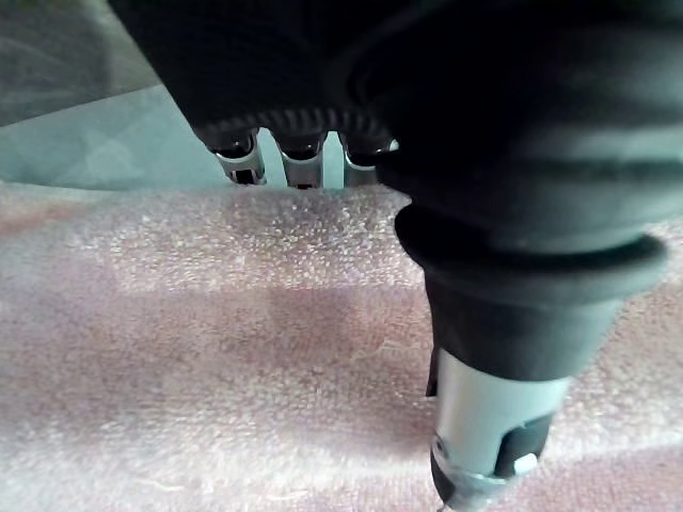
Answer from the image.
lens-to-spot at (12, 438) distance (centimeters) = 11
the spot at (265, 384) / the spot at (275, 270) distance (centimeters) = 4
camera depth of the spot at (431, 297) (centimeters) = 7
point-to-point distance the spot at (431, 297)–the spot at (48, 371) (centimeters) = 13
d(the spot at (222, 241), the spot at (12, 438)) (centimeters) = 10
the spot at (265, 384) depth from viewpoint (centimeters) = 11
